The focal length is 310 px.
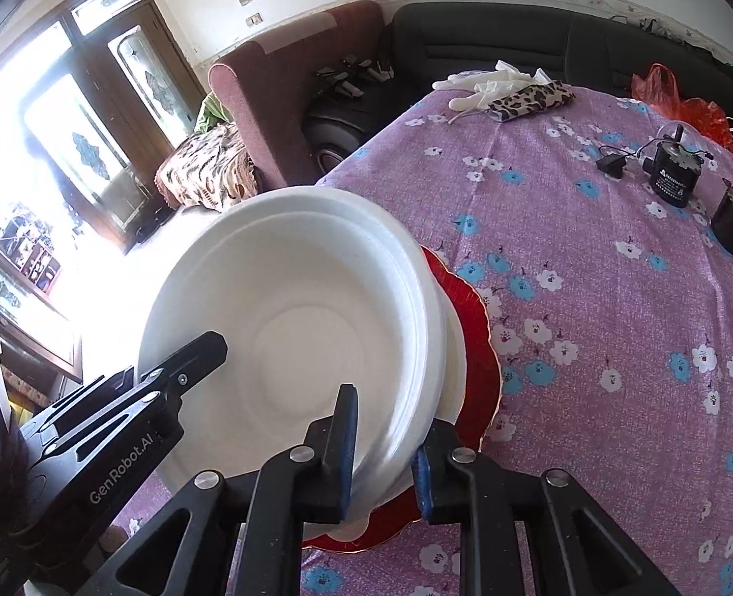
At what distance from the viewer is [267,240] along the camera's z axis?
6.12 inches

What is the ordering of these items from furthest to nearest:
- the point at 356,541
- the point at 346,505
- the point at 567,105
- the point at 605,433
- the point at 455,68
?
the point at 455,68, the point at 567,105, the point at 605,433, the point at 356,541, the point at 346,505

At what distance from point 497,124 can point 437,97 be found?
0.402 ft

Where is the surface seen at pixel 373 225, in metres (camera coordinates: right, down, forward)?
(0.003, -0.029, 0.124)

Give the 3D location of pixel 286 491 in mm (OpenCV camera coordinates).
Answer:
(-19, 45, 61)

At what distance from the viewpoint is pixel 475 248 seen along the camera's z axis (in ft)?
0.793

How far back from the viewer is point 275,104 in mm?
1024

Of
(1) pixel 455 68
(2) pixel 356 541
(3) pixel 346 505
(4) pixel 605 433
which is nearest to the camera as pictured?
(3) pixel 346 505

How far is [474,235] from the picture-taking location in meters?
0.249

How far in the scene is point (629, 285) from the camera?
0.183m

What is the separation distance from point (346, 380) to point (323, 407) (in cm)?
1.9

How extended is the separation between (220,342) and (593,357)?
233mm

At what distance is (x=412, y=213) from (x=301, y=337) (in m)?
0.168

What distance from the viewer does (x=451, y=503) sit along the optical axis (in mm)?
62

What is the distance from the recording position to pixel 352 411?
0.328 feet

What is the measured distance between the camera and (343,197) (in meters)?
0.132

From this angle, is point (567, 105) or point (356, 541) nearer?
point (356, 541)

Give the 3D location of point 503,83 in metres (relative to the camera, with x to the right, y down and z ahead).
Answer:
(0.195, -0.315, 0.344)

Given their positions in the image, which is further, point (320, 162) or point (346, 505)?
point (320, 162)

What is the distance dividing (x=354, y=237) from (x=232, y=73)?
1.140 metres

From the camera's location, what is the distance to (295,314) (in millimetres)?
171

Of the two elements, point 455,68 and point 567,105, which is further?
point 455,68

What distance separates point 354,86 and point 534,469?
134.1cm
